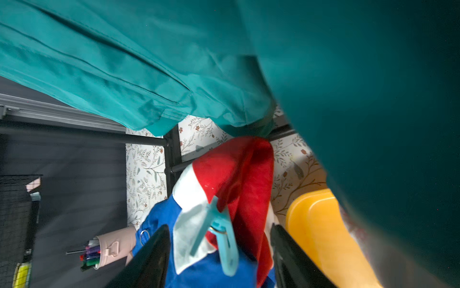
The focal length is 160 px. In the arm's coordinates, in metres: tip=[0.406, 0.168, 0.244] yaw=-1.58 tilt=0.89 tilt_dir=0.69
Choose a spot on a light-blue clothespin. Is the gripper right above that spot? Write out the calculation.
Light-blue clothespin: pixel (225, 239)
Spot straight below the gripper: (298, 198)
Gap right in the picture ~ -0.018 m
Gap up in the picture ~ -0.014 m
Picture right, in the arm's axes = (cos(yaw), sin(yaw)) = (cos(-1.58), sin(-1.58)) = (-0.009, -1.000)
Picture up, in the arm's axes = (-sin(yaw), cos(yaw)) = (1.000, -0.009)
Move = gap right * picture right + gap up * picture up = -0.018 * (-0.009, -1.000) + (-0.014) * (1.000, -0.009) = (-0.014, 0.018) m
Target = tip + move = (0.406, 0.168) + (-0.014, 0.018) = (0.392, 0.186) m
Length of the move = sqrt((-0.014)**2 + 0.018**2) = 0.023 m
Lined up (within 0.02 m)? 0.023 >= 0.02, so no
